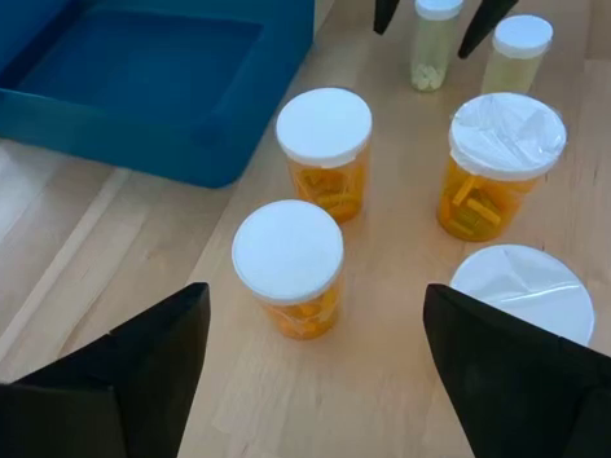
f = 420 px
Q1. What's the planar correction from the current tool axis to the small pale bottle located at (522, 40)?
(A) left 116 mm, up 77 mm (B) right 116 mm, down 77 mm (C) left 116 mm, down 77 mm (D) right 116 mm, up 77 mm
A1. (D) right 116 mm, up 77 mm

Q2. Lateral shift needed to align the end effector with the white cap located at (322, 123), in millimeters?
A2. right 11 mm

Q3. After a 40 mm push forward along its pointing axis, is the end effector still shy of the white cap located at (322, 123)?
(A) Yes (B) No
A3. (A) Yes

Q4. For the white cap located at (322, 123), give the up-or-down offset from the gripper's boresight in the wrist image.
(A) up 38 mm (B) down 38 mm
A4. (A) up 38 mm

